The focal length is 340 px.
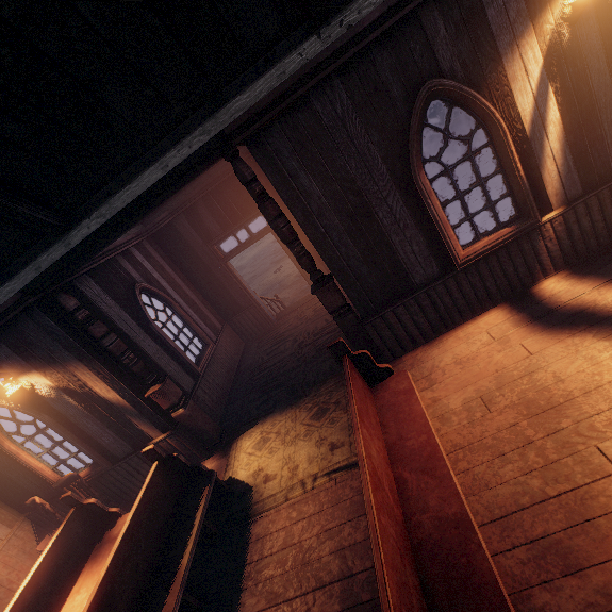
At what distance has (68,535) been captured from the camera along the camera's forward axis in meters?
5.02

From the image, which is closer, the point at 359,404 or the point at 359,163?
the point at 359,404

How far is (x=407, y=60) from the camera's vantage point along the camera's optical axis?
3.71m

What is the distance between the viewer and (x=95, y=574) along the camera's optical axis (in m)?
4.70

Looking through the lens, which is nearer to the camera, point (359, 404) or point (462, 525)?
point (462, 525)

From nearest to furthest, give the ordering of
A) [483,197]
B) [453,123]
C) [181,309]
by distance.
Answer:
[181,309] → [483,197] → [453,123]

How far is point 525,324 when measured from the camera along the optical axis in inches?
171

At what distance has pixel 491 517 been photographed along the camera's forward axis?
2901 mm

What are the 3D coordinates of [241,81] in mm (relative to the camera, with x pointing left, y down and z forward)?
(733, -2555, 3888)

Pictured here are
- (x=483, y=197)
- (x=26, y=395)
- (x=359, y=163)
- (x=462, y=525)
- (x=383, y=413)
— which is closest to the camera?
(x=462, y=525)

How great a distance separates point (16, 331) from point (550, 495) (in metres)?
6.88

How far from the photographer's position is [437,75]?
3.76 m

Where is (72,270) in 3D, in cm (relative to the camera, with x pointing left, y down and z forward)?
(351, -53, 526)

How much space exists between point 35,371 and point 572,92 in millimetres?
8290

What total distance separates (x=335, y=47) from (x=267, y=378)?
5.75 m

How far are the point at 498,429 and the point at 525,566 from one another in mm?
1215

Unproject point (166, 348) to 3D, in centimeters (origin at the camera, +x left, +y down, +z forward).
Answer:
(280, 86, 697)

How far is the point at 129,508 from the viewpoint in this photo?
6.55 m

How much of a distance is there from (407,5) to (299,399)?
5.46 metres

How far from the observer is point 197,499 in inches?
183

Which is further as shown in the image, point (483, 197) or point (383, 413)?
point (483, 197)

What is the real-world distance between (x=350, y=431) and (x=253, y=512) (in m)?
1.66

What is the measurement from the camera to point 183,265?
8.94 metres
